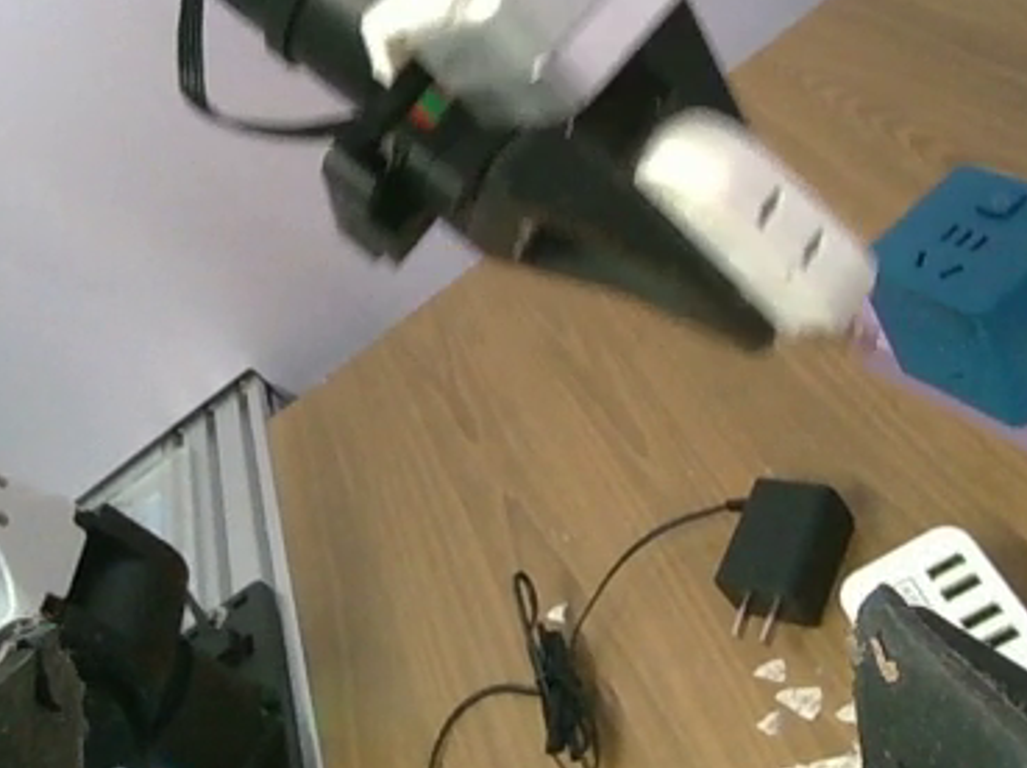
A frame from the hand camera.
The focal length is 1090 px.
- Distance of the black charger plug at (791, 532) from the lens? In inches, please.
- Roughly 16.1 inches.
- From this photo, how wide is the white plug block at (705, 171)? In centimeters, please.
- Approximately 2.4 centimeters.
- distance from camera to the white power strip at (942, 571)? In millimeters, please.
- Estimated at 360 millimeters.
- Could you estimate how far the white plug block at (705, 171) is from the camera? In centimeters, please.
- 22.4 centimeters, roughly.
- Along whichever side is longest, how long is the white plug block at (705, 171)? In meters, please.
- Approximately 0.058 meters.
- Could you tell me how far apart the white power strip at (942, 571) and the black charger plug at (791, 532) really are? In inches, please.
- It's about 2.4 inches.
